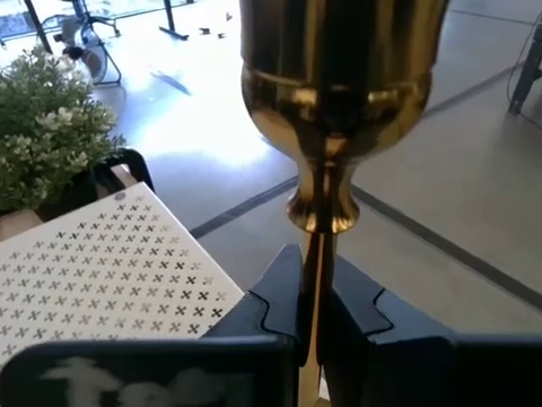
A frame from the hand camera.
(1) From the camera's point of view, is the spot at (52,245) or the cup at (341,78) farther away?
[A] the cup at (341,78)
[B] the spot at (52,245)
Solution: B
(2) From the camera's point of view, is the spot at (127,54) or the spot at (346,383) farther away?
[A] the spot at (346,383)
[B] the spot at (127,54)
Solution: B
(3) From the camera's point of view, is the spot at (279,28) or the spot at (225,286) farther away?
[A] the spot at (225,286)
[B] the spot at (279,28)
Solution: A
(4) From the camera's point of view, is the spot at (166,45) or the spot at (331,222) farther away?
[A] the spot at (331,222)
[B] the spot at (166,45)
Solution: B
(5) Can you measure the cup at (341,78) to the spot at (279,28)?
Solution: 14 millimeters
